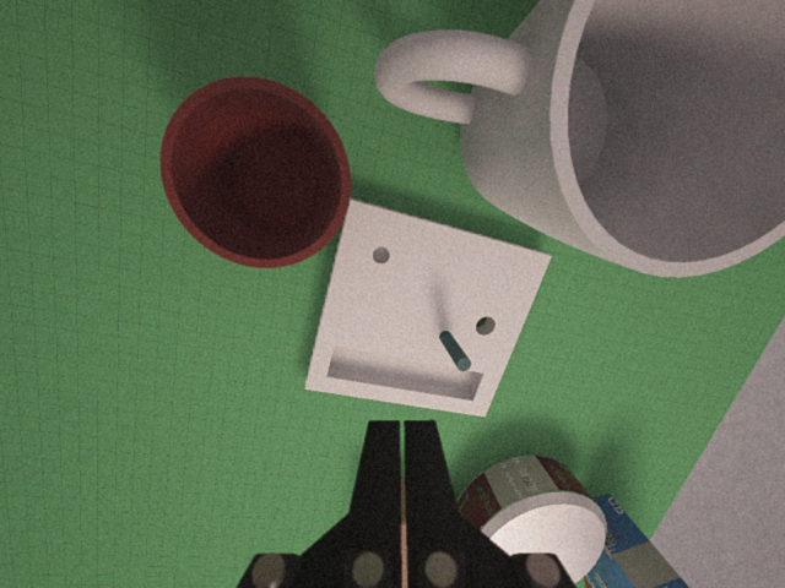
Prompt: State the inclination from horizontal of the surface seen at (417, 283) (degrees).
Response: about 0°

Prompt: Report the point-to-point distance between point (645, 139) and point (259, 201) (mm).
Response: about 159 millimetres

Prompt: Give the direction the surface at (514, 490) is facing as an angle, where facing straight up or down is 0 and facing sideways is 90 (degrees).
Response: about 90°

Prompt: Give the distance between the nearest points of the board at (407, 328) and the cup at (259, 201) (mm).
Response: about 6 millimetres

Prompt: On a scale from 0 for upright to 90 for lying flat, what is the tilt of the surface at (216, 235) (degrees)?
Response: about 5°

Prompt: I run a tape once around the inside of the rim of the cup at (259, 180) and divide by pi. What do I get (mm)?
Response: about 49 millimetres

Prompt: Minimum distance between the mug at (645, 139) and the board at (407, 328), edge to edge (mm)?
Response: about 12 millimetres

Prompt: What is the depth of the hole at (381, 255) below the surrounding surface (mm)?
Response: about 5 millimetres

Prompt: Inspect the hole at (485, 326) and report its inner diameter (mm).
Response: about 10 millimetres

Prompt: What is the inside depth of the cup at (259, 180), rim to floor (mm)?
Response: about 40 millimetres

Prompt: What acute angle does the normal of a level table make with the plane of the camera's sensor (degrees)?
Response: about 70°

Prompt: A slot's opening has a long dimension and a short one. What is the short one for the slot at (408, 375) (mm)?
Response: about 17 millimetres

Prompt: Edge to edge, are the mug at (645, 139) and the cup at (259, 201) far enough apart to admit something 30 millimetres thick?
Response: no

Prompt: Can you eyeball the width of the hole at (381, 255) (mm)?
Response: about 8 millimetres

